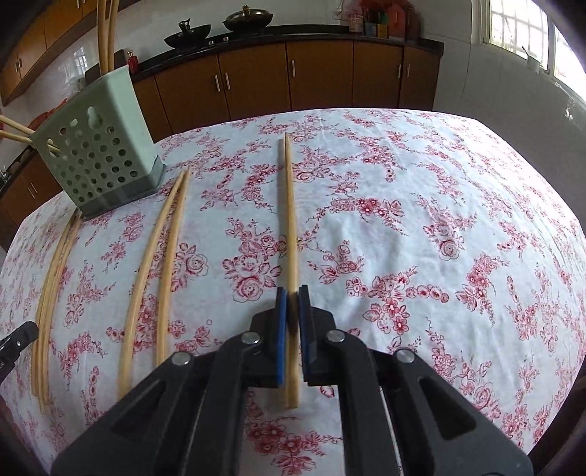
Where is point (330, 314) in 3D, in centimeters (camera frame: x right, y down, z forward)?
(1.7, 3.4, 9.6)

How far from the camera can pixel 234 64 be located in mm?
907

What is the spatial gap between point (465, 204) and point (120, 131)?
1.077ft

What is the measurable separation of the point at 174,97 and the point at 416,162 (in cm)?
129.3

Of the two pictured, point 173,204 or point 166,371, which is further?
point 173,204

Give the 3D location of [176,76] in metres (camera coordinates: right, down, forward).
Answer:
(-0.624, -0.877, 0.858)

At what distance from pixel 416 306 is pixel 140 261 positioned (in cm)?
20.0

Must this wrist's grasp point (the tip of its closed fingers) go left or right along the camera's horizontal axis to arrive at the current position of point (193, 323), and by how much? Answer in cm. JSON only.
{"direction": "left", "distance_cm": 6.0}

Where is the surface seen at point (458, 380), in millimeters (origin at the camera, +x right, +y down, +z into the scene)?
(95, 81, 82)

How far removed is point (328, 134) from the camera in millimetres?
252

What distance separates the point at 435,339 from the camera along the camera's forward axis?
3.98 inches

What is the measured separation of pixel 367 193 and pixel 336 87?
4.298ft

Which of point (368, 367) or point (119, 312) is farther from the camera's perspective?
point (119, 312)

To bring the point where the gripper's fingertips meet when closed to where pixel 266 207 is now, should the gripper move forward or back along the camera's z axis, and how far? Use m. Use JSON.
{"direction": "forward", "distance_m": 0.046}

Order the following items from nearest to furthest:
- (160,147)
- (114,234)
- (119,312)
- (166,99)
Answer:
(119,312), (114,234), (160,147), (166,99)

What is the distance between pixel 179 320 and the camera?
4.72 inches

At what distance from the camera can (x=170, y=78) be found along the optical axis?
2.797 ft

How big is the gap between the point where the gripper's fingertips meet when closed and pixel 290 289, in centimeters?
0.8

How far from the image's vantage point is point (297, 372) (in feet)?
0.326

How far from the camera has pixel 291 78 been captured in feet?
3.414

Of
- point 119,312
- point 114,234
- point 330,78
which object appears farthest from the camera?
point 330,78

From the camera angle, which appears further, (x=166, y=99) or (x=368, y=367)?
(x=166, y=99)

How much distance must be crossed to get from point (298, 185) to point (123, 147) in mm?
173

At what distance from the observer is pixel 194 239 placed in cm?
16.0

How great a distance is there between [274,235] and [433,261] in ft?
0.375

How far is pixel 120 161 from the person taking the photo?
0.541 feet

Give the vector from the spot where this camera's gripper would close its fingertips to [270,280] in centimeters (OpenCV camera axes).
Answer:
(-1.4, -1.1, 0.6)
